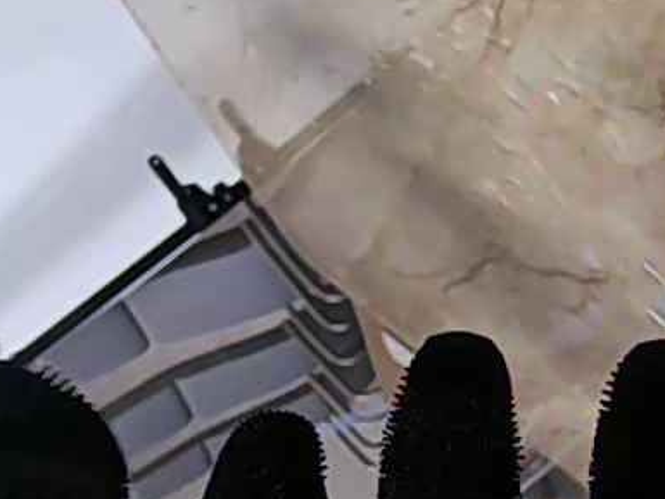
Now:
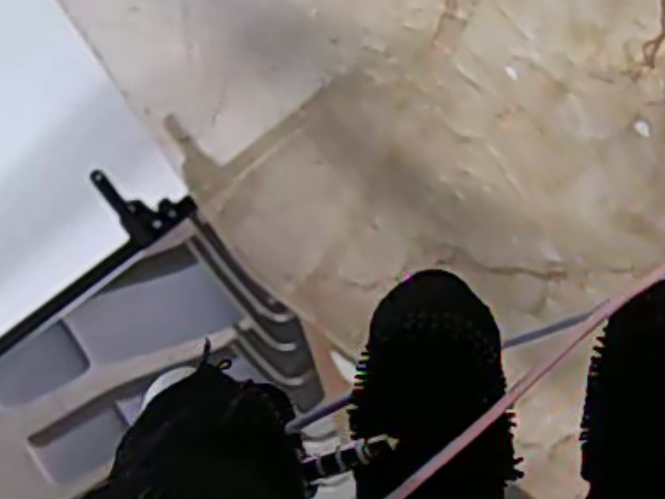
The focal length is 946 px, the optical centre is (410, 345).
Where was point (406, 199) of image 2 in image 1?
[454, 201]
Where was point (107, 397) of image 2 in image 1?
[166, 376]
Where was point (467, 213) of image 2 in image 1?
[512, 218]
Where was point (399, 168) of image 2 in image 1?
[447, 173]
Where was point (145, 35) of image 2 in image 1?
[203, 33]
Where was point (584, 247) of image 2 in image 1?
[624, 257]
